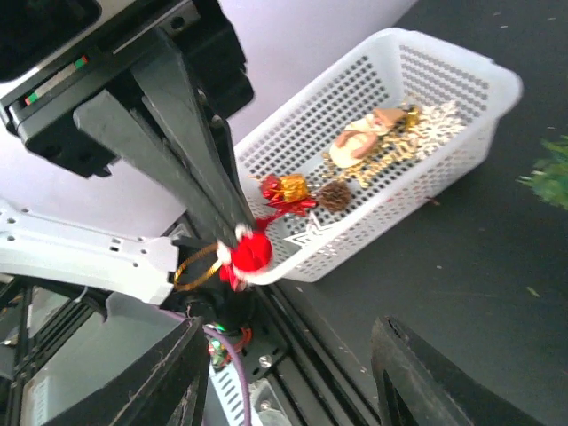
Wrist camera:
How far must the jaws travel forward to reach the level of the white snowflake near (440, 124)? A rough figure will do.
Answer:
0.38 m
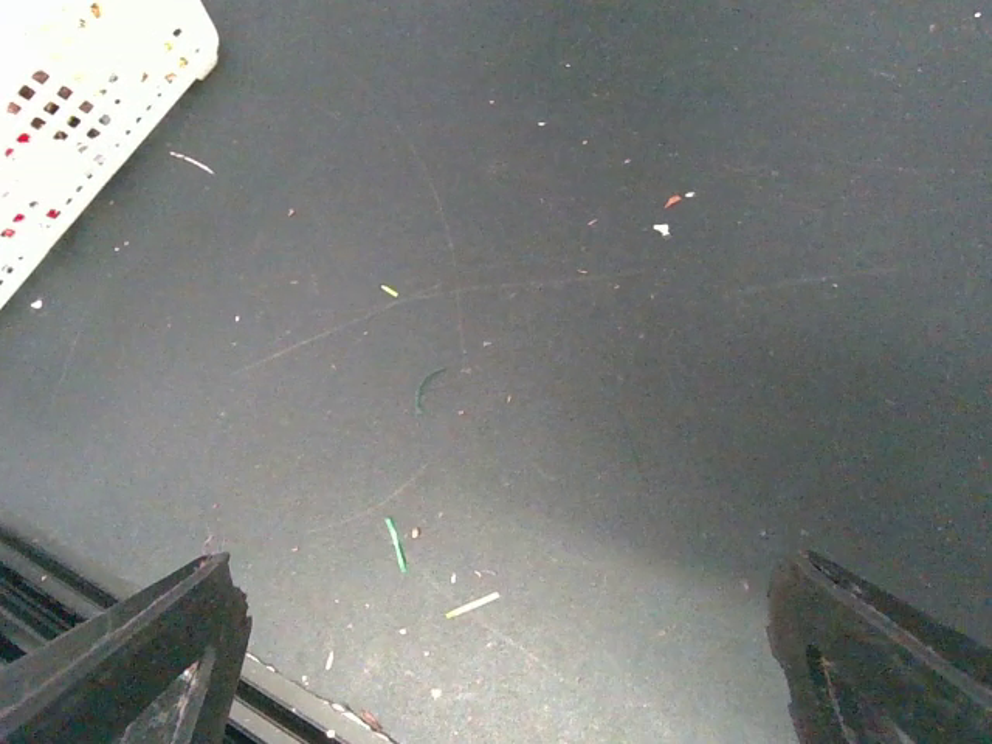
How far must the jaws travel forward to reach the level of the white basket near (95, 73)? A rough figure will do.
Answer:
0.28 m
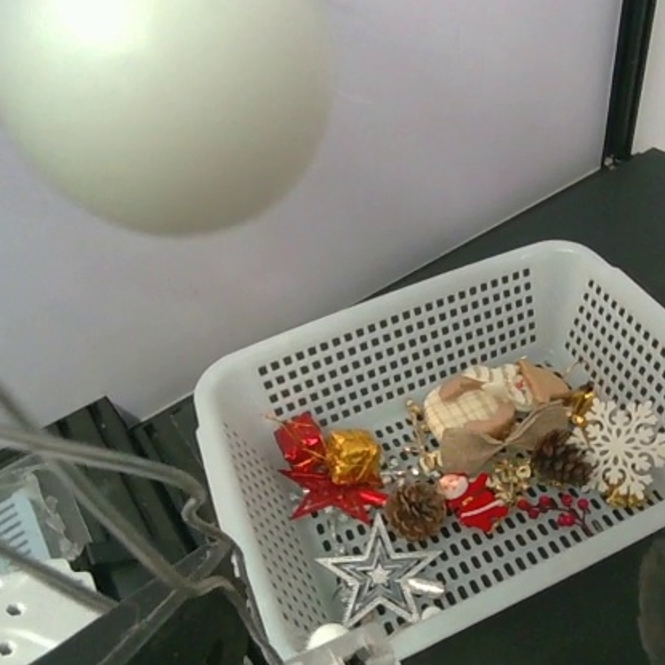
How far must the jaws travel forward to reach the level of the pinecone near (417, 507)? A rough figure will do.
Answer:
0.29 m
